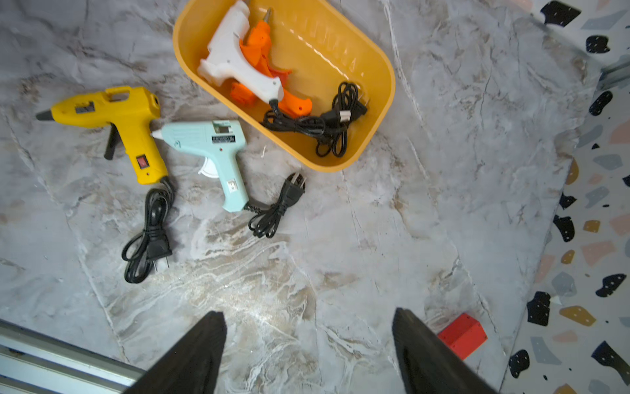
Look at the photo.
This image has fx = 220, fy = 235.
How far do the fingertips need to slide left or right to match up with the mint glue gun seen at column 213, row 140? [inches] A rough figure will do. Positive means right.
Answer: -5
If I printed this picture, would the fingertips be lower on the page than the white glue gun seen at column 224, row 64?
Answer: yes
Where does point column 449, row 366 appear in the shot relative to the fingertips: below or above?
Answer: below
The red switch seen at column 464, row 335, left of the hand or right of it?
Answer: right
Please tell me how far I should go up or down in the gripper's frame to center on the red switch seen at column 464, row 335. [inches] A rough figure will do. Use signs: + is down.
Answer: 9
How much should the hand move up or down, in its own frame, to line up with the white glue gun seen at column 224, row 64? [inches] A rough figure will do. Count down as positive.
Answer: -4
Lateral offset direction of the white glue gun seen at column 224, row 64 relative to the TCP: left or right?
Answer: left
